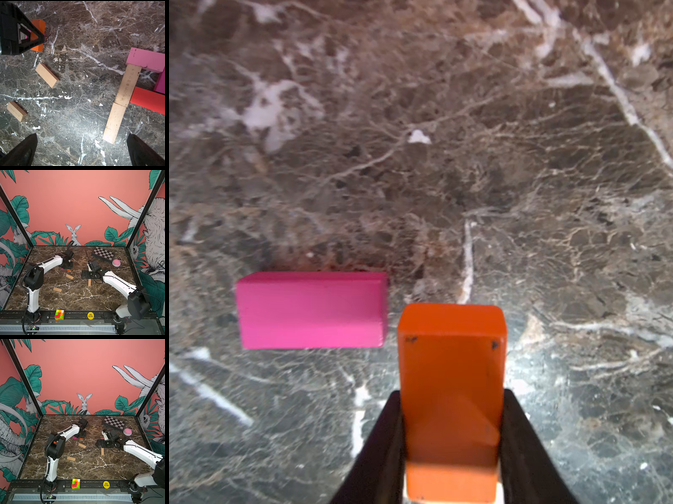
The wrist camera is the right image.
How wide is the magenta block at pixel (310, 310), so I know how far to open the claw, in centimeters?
3.1 cm.

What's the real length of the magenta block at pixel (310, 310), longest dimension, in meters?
0.062 m.

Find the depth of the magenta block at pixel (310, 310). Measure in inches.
4.7 in.

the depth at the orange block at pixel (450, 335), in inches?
2.9 in.

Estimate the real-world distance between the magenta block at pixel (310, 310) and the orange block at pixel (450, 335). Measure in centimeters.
7.4 cm.

